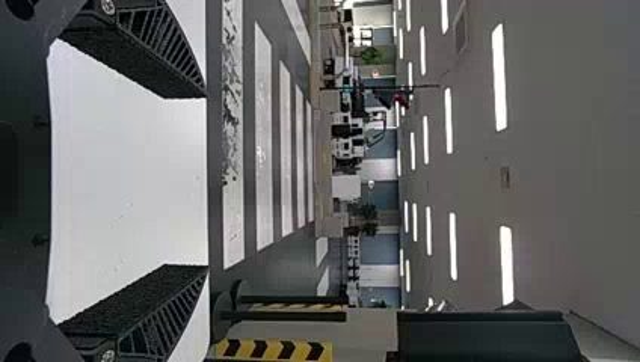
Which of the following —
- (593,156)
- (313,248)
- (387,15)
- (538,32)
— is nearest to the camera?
(593,156)

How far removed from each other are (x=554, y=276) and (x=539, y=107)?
1.560 metres

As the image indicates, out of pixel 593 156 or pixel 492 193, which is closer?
pixel 593 156

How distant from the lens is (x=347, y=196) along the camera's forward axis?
29.434 ft

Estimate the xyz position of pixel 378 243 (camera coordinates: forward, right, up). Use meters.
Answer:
(11.601, 1.871, -2.268)

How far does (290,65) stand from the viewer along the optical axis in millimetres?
4746

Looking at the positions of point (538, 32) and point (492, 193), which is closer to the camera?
point (538, 32)

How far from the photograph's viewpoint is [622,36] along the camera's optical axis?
2.123m

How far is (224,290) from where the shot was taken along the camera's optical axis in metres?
2.396

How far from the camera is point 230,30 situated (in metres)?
2.604

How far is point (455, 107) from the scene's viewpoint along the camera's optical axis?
19.383 ft

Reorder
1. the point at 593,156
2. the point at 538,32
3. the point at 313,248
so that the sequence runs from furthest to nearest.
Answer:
the point at 313,248, the point at 538,32, the point at 593,156

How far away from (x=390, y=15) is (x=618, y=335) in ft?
33.972

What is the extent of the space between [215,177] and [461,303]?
5.120 m

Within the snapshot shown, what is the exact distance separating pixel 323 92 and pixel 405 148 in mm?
4720

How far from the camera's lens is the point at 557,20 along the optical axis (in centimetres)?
278.6

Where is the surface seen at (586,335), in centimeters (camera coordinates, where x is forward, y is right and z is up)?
(222.1, 178.4, -106.8)

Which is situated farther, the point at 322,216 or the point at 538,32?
the point at 322,216

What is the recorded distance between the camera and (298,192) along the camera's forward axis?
5.019 metres

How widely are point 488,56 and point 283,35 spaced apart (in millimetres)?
2729

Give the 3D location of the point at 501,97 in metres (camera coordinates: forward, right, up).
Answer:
(3.879, 2.103, 0.982)

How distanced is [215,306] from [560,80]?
3.259 metres

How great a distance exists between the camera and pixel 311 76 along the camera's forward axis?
649.9 cm
